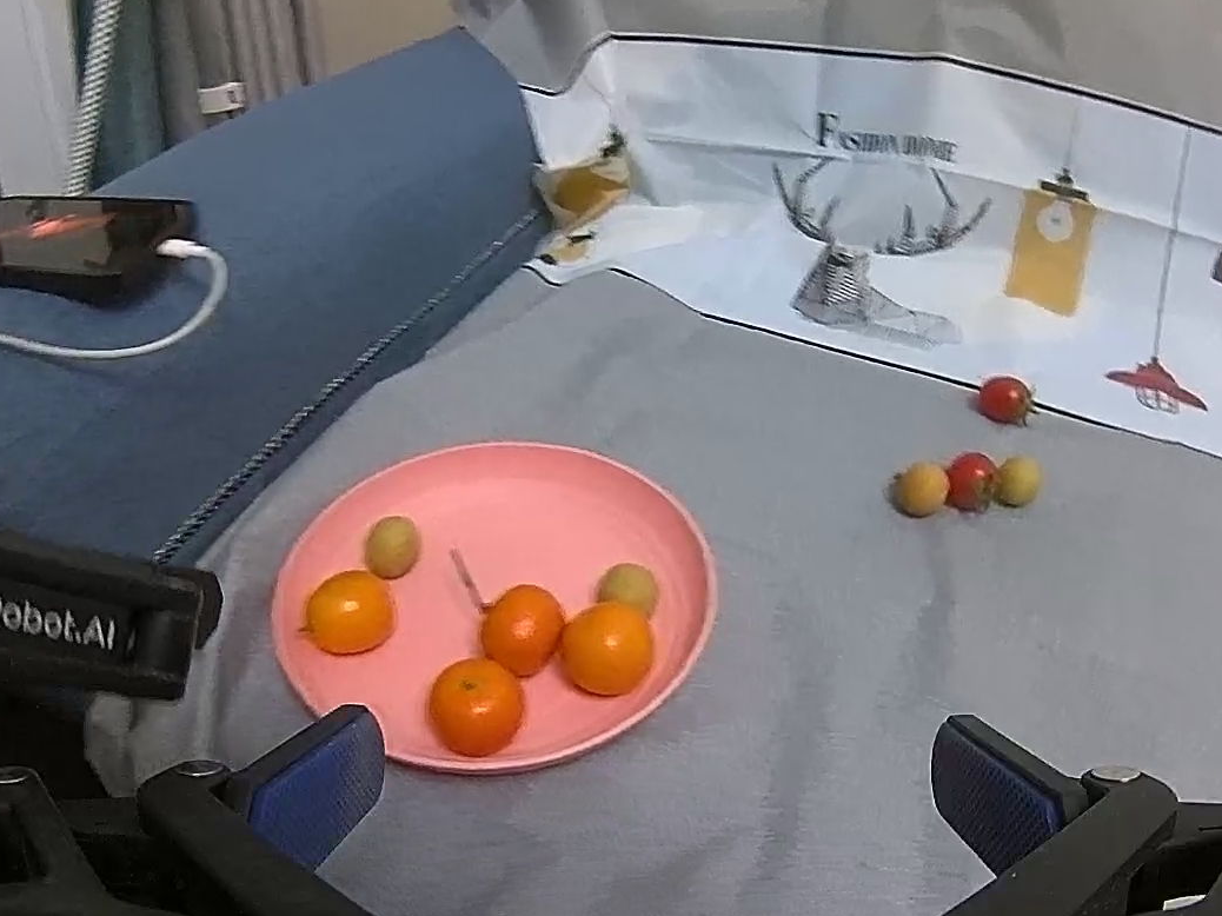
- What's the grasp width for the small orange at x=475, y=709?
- 39 millimetres.
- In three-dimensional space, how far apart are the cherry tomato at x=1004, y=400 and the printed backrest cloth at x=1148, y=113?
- 300 millimetres.
